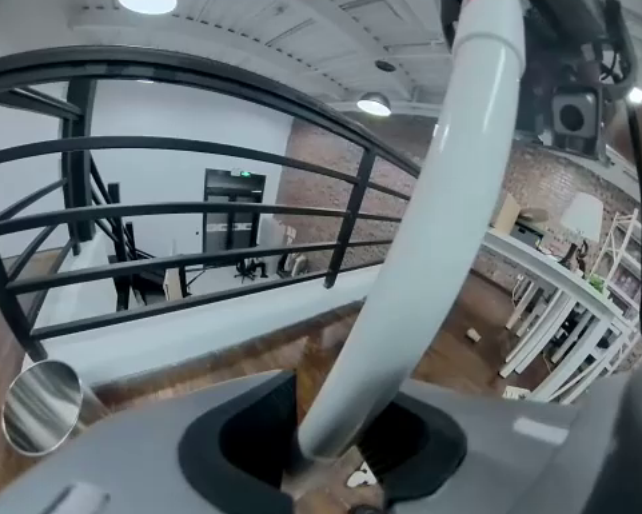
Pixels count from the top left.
### Would you say point (302,199) sits under 40 feet away from the camera?
Yes.

### I want to know how far point (316,160) is from the camera.
16.1 feet.

### What's the depth to point (350,257)?
14.5 feet.

